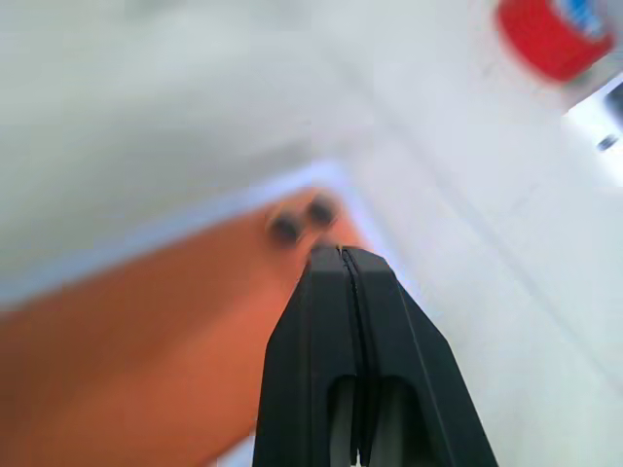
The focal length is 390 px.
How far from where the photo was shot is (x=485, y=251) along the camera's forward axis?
0.26 meters

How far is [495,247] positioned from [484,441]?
0.23 metres

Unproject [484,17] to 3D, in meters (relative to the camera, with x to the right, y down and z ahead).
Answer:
(0.178, -0.217, 0.380)

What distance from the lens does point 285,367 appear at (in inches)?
2.41

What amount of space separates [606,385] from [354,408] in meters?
0.29

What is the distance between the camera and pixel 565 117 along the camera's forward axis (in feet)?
1.22

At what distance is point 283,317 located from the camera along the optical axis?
0.231 feet

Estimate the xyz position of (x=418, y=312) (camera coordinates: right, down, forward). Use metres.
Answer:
(0.020, 0.015, 0.070)

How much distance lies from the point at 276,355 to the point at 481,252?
0.23m

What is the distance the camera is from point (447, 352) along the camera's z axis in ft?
0.21

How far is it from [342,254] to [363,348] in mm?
27

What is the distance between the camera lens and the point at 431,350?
0.210ft

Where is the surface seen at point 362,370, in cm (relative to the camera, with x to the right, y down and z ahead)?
(0.9, 2.2, 6.1)

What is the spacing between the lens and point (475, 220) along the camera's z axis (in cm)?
26.3

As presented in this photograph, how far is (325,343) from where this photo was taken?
62mm

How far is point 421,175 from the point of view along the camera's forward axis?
0.26 meters

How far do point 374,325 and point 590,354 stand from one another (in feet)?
0.92
